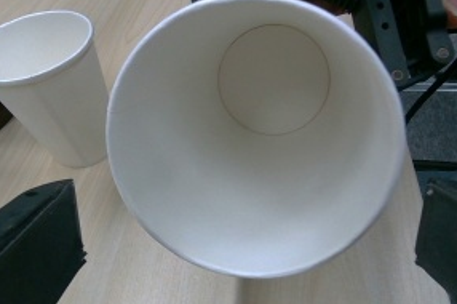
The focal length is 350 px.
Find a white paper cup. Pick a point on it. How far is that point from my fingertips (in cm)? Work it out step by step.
Where the fingertips would meet: at (250, 186), depth: about 11.4 cm
White paper cup: at (32, 60), depth: about 23.7 cm
Ahead = object depth - fingertip depth = 23.7 - 11.4 = 12.3 cm
Right of the fingertips: about -13.9 cm
Down from the fingertips: about -7.9 cm
Straight-line distance = sqrt(ahead^2 + right^2 + down^2) = sqrt(12.3^2 + (-13.9)^2 + (-7.9)^2) = 20.2 cm
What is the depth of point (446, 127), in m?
1.07
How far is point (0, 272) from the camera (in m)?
0.06
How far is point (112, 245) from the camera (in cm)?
22.0
